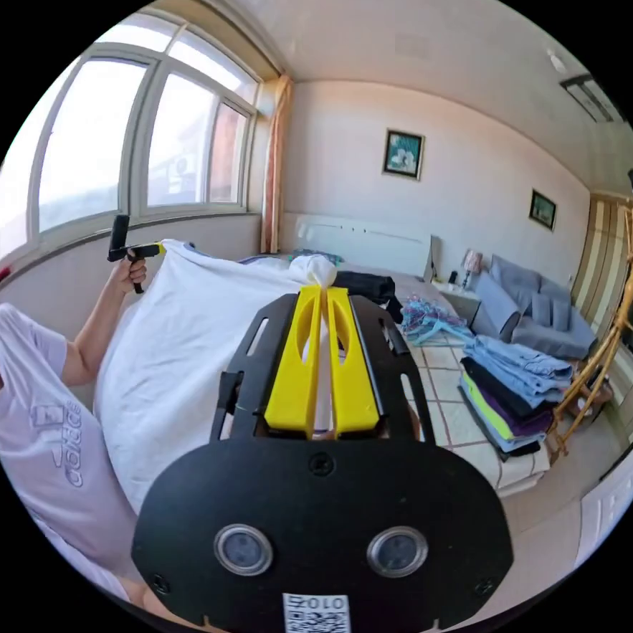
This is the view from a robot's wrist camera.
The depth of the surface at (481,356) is 52.2 centimetres.
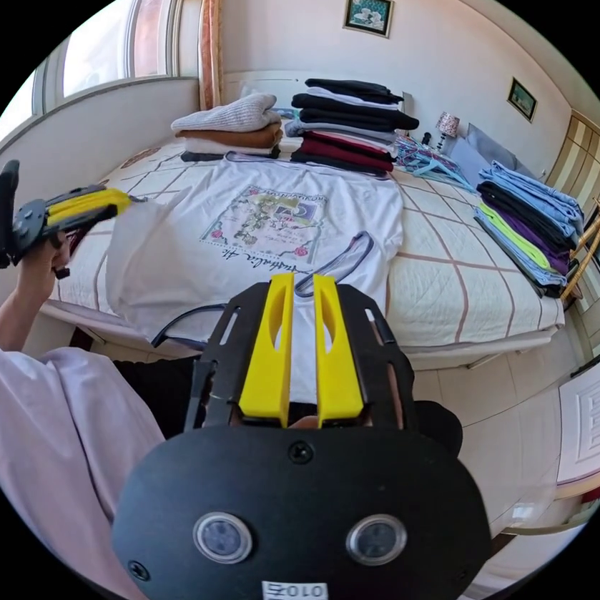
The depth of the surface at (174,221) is 32.9 centimetres.
